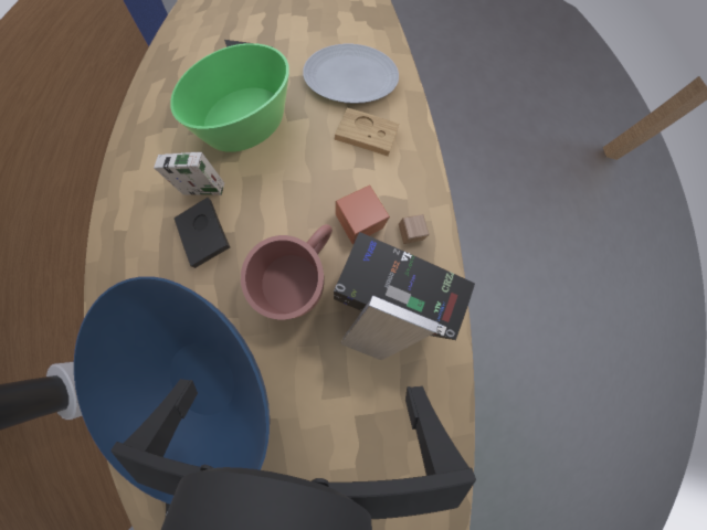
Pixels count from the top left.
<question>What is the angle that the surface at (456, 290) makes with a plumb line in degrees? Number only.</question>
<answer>90</answer>
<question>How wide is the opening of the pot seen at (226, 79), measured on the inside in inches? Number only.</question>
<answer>6</answer>
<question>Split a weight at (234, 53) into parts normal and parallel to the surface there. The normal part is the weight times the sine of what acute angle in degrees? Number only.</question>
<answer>11</answer>
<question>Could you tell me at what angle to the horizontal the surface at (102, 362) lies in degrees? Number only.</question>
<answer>65</answer>
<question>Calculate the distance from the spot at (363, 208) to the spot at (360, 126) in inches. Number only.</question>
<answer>5</answer>
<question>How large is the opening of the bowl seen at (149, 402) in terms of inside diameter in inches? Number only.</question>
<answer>8</answer>
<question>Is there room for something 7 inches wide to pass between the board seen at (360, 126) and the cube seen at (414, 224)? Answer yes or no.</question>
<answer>no</answer>
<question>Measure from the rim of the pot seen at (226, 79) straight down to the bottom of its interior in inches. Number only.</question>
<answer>3</answer>
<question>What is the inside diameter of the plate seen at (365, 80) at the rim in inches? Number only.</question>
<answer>6</answer>
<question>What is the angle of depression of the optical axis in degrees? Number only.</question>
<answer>79</answer>
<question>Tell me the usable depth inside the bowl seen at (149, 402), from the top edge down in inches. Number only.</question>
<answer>4</answer>
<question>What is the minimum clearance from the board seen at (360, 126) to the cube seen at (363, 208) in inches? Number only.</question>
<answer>3</answer>
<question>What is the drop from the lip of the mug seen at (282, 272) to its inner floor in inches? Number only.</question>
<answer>2</answer>
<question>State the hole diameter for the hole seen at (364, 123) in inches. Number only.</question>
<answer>1</answer>
